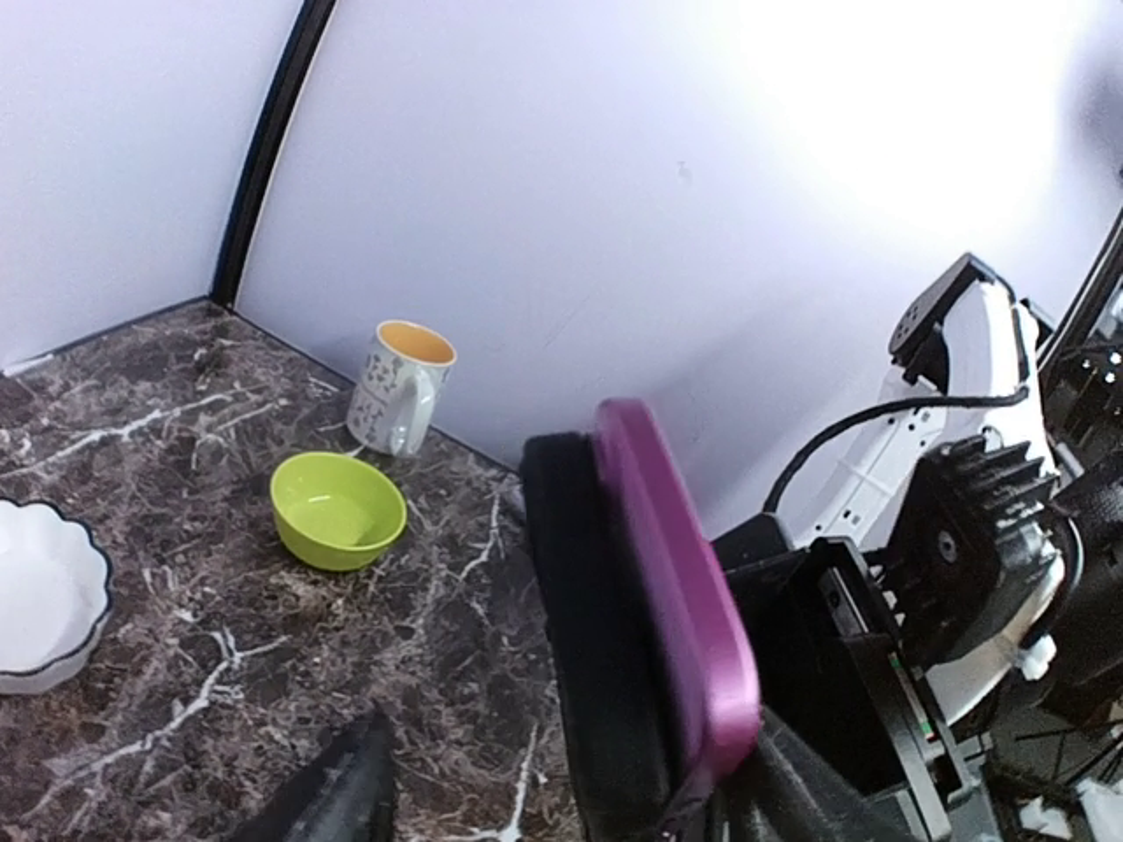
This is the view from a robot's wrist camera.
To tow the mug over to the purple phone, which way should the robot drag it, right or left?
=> right
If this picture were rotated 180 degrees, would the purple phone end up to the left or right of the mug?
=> left
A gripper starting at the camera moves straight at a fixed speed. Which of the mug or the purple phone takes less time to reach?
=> the purple phone
